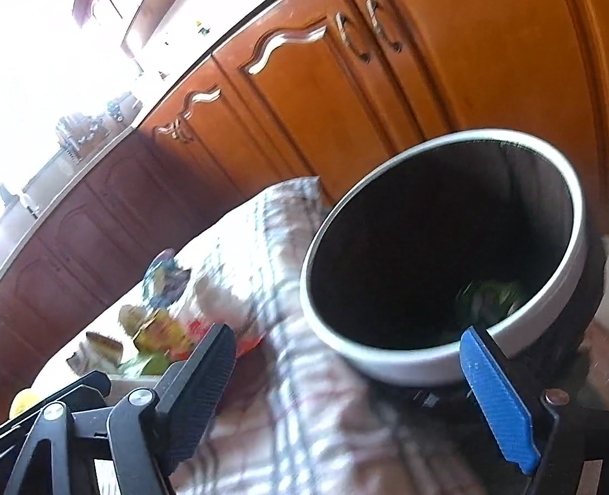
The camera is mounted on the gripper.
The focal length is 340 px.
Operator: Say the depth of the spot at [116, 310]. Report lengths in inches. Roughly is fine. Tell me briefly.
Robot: Seen from the camera, the spot at [116, 310] lies at a depth of 21 in.
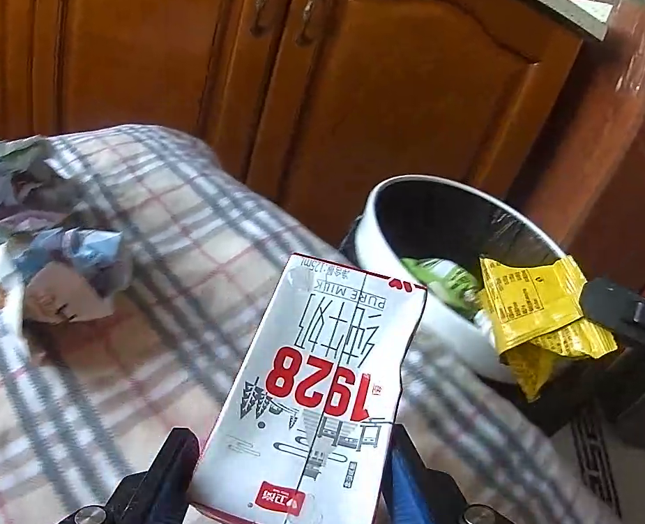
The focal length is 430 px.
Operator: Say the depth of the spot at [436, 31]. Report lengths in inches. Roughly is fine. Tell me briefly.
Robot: Seen from the camera, the spot at [436, 31] lies at a depth of 23 in.
